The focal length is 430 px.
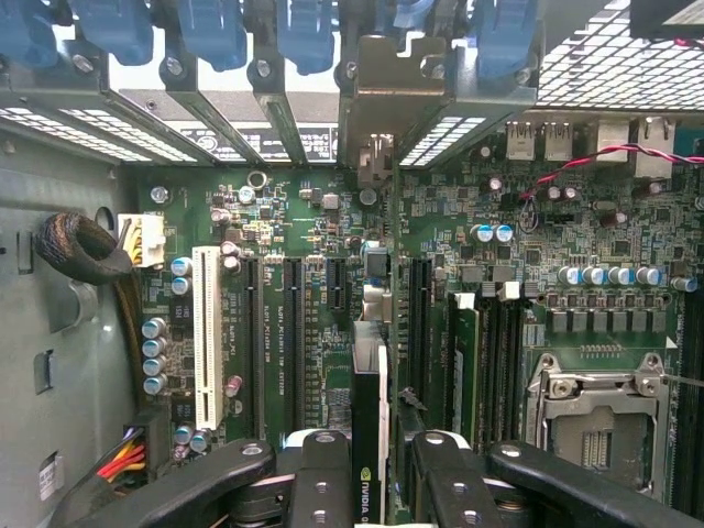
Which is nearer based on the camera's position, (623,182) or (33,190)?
(33,190)

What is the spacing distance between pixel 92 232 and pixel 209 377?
0.081 meters

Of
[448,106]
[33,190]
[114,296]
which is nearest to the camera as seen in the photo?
[448,106]

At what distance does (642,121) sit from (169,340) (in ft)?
0.778

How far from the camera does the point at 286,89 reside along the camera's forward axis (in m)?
0.103

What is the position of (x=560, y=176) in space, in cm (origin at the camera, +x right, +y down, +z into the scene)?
(10.3, -4.5, 21.1)

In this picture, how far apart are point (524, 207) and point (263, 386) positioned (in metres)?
0.156

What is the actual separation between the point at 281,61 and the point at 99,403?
0.166 m

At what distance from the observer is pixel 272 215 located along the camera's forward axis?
8.26 inches

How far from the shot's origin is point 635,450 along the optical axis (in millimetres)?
224

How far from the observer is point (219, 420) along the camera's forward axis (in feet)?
0.681

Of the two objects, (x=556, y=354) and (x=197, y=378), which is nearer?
(x=197, y=378)

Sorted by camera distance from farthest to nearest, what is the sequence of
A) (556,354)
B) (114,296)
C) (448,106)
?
(556,354) > (114,296) > (448,106)

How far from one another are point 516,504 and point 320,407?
5.27 inches

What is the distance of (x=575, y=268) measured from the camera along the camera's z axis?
209mm

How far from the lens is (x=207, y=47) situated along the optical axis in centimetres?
8.9

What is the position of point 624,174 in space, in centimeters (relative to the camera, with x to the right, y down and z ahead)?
(12.5, -4.3, 19.6)

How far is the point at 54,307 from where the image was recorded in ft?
0.514

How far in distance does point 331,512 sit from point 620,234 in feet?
0.679

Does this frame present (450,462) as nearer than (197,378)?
Yes

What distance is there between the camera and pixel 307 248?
0.694ft

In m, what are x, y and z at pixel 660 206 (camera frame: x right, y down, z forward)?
(0.157, -0.032, 0.217)

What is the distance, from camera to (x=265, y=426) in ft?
0.709
